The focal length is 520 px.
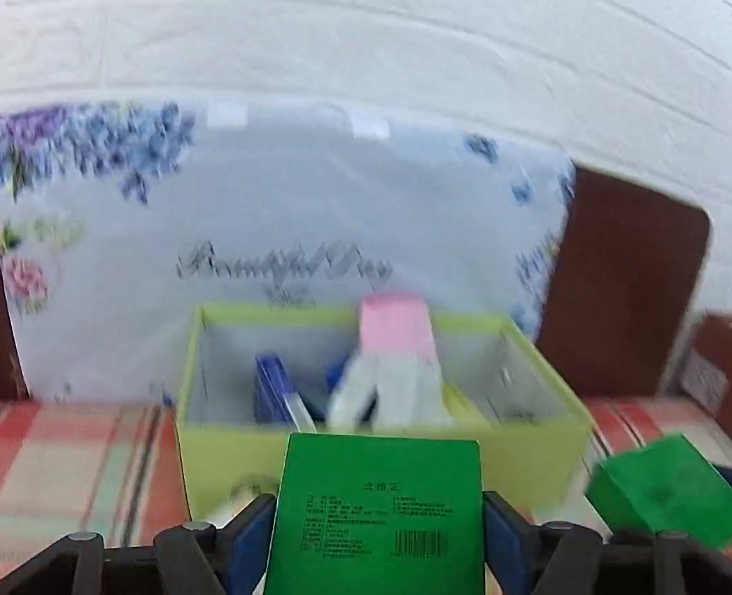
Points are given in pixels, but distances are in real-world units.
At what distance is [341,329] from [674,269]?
0.367m

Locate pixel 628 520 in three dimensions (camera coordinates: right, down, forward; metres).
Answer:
(0.105, 0.085, 0.173)

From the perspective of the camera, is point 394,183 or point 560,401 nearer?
point 560,401

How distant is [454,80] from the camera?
40.5 centimetres

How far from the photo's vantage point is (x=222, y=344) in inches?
16.71

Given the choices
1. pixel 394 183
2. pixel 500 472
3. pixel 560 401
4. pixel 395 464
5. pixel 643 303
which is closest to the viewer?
pixel 395 464

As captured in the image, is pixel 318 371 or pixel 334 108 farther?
pixel 318 371

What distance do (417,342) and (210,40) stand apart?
293mm

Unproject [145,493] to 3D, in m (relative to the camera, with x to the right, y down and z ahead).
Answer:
(-0.160, 0.135, 0.329)

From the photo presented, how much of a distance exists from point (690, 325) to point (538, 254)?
0.282 metres

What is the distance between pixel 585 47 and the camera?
0.409m

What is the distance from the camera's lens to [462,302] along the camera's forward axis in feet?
1.509

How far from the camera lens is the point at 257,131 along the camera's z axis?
0.369 meters

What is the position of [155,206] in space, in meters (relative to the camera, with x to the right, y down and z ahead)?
(-0.158, -0.073, 0.370)

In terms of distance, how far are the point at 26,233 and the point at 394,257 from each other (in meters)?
0.303

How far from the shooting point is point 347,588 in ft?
0.362

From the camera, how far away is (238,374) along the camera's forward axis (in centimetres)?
43.7

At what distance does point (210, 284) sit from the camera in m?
0.405

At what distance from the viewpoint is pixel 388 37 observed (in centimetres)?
38.0

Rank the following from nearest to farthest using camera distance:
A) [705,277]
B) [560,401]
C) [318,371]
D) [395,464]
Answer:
[395,464], [560,401], [318,371], [705,277]

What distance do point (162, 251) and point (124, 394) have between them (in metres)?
0.142

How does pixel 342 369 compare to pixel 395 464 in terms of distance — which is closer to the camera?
pixel 395 464

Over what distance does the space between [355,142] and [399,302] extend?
138 millimetres
